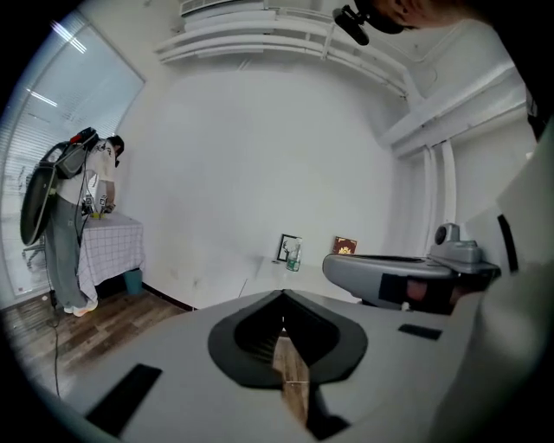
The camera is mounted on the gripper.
Find which of the table at (260,284) and the surface at (205,129) lies farther from the camera. Return JSON.
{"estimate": "surface at (205,129)"}
Say which is more distant from the camera: the surface at (180,263) or the surface at (302,271). Return JSON.
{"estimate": "surface at (180,263)"}
Give me the direct distance from the surface at (266,151) to the table at (260,284). In mm, please. A rough figure will do. Return JSON.
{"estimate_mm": 930}
depth of the surface at (378,157)
In mm, please. A rough figure will do. Return JSON.
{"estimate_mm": 949}
What distance separates the surface at (228,181) from the camera? In mm, please. A rough figure will do. Return JSON.
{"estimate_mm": 955}
Estimate the true distance between the surface at (228,181) and the surface at (205,129). In mm, please. A rough figure will do. Return JSON.
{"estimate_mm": 581}
